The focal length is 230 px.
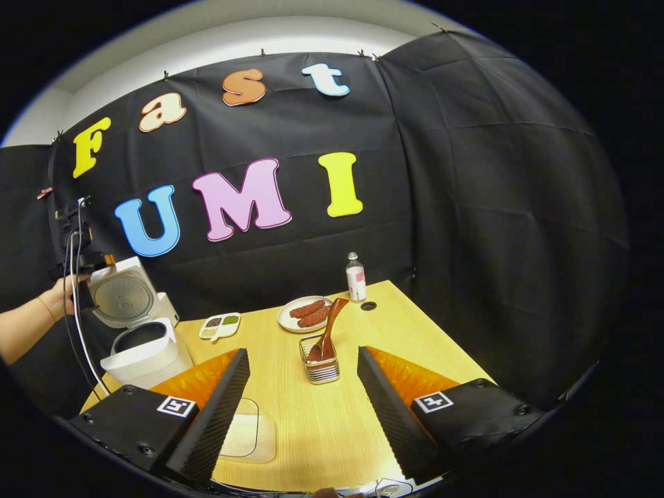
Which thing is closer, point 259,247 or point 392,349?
point 392,349

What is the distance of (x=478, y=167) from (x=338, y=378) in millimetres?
892

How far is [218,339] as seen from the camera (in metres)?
0.626

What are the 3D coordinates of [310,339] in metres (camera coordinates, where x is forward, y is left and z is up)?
(0.479, 0.046, -0.241)

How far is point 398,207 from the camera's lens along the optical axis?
978 mm

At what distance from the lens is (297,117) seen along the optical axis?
771 millimetres

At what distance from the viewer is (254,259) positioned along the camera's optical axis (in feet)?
2.843

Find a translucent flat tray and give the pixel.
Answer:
(251, 436)

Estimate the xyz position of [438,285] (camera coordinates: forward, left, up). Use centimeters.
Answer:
(94.4, -50.3, -18.6)

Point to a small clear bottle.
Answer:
[355,277]

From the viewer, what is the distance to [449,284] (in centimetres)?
88.6

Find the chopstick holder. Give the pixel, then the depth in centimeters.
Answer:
(322, 366), 40.4 centimeters

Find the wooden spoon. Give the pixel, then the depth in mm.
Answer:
[328, 332], 458 mm

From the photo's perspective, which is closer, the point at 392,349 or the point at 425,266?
the point at 392,349

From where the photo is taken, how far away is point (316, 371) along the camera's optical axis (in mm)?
403

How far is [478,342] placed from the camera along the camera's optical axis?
2.402 ft

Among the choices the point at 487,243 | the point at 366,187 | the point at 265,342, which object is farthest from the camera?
the point at 366,187

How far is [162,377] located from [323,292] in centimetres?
76.0

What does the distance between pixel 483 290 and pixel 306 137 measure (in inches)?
39.27

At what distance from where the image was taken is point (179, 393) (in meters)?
0.064

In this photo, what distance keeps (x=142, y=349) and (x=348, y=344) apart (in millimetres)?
531
